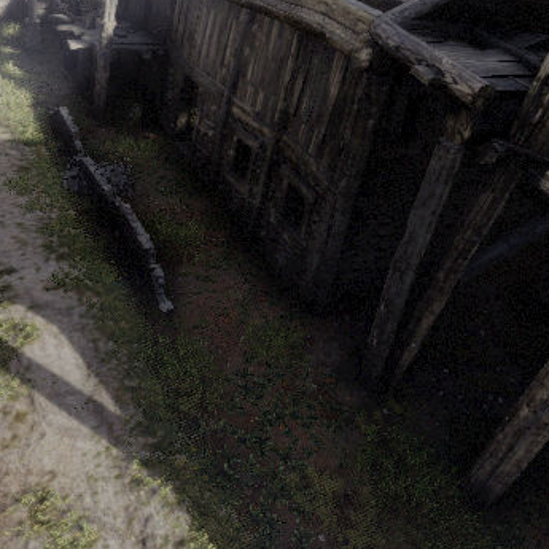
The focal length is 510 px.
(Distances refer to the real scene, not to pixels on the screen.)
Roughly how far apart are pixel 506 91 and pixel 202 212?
7.90 meters

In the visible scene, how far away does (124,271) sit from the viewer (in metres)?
10.9

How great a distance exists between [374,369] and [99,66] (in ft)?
41.0

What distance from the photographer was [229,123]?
43.2 ft

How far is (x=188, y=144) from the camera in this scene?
54.2 feet

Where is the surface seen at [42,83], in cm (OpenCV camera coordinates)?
(-863, -709, 1757)

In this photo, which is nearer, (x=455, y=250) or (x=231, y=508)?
(x=231, y=508)

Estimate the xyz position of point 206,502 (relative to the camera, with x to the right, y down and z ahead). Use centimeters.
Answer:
(-100, 316, 738)

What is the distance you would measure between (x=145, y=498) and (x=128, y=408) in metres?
1.50

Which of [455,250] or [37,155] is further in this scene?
[37,155]

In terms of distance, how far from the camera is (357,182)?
9.84m

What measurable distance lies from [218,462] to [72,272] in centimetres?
494

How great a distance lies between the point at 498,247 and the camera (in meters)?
9.07

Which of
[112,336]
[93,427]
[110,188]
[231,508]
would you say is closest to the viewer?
[231,508]

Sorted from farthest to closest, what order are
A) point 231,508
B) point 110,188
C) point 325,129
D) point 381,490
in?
point 110,188 → point 325,129 → point 381,490 → point 231,508

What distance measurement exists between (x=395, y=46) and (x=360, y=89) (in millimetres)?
985

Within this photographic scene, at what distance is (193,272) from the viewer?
11.3 meters

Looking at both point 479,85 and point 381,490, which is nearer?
point 479,85

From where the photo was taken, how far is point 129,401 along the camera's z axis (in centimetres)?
829

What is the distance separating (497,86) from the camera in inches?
313

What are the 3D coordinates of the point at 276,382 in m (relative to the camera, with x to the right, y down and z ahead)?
(-0.02, 1.94, 9.55)

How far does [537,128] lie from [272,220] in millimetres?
5972

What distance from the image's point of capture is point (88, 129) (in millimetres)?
15685
